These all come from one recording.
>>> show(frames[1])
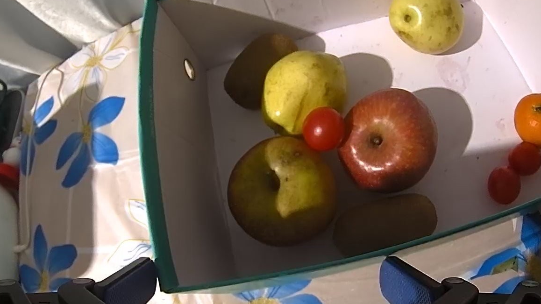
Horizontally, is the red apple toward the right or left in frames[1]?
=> Right
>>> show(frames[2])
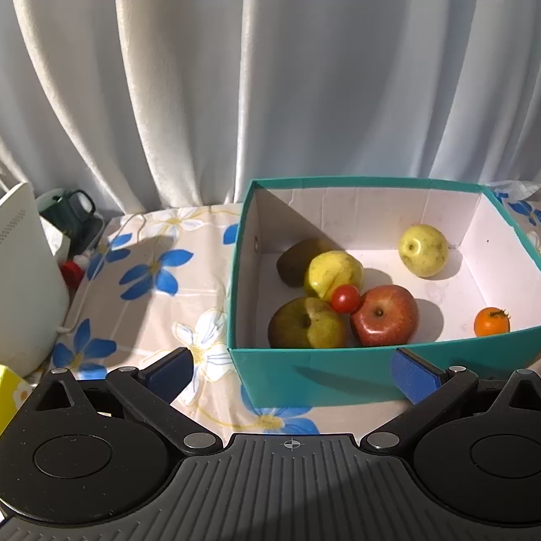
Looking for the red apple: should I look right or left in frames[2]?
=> Right
